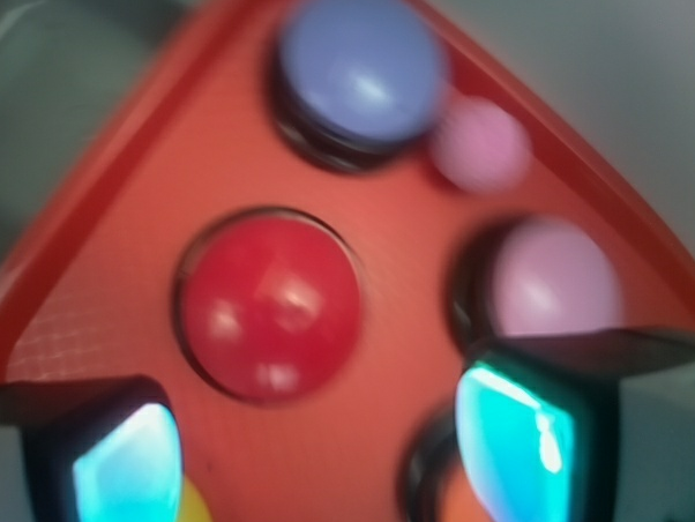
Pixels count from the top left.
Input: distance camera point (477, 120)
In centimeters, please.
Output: 17.1
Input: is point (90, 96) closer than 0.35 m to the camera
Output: yes
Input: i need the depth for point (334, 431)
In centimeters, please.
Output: 18.1
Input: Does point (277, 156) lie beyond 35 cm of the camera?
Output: no
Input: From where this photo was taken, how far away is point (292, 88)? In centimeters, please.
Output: 15.8
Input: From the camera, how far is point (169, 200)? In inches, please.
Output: 6.6
